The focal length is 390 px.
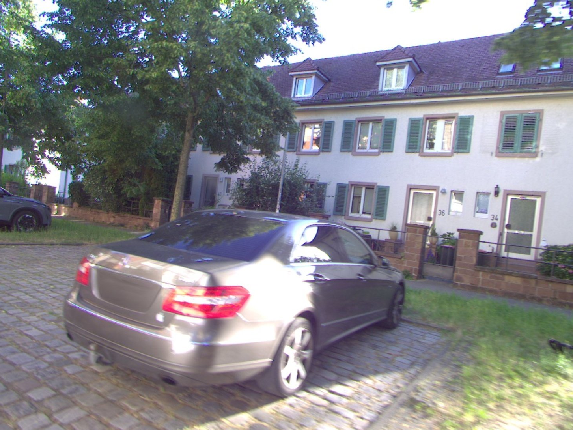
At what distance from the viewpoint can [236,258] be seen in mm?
3029

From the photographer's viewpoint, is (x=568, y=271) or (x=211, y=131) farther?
(x=211, y=131)

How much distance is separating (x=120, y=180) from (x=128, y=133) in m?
8.37

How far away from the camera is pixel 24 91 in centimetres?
1725

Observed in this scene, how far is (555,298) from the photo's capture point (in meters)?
9.19

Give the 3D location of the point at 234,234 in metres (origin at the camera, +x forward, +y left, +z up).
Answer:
(3.21, 0.42, -0.16)

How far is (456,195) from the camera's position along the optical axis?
14.6 m

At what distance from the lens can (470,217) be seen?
14052mm

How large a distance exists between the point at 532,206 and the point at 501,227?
1.20m

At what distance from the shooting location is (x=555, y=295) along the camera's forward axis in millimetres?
9202

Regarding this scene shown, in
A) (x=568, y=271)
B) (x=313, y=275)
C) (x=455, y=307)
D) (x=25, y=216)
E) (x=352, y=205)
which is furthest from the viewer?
(x=352, y=205)

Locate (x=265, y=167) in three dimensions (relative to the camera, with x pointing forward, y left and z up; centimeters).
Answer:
(1687, 89, 197)

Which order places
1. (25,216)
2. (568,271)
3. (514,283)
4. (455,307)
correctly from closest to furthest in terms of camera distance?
(455,307) < (514,283) < (568,271) < (25,216)

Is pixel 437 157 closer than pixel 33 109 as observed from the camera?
Yes

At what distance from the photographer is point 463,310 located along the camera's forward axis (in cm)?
676

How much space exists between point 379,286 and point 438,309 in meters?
2.71

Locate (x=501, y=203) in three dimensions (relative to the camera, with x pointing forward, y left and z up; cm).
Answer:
(1355, -767, 39)

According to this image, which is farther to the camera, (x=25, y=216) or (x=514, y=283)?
(x=25, y=216)

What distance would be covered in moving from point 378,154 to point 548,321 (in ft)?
35.4

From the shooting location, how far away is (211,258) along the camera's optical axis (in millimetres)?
2954

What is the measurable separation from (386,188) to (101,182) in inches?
533

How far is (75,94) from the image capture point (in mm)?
10011

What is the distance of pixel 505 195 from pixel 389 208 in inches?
168
